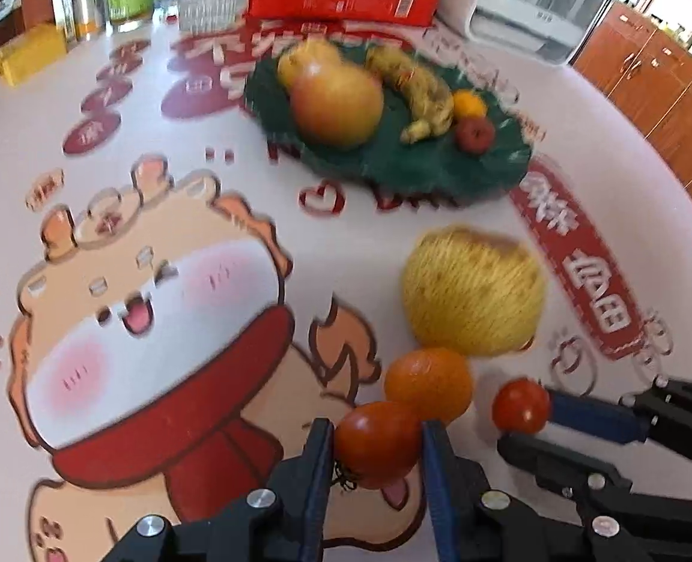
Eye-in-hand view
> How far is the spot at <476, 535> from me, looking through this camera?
59 mm
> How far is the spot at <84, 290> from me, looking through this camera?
169 mm
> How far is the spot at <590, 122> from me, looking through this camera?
440 mm
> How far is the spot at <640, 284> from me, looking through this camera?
260 mm
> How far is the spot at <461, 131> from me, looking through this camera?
266 mm
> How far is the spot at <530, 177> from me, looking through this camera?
296 mm
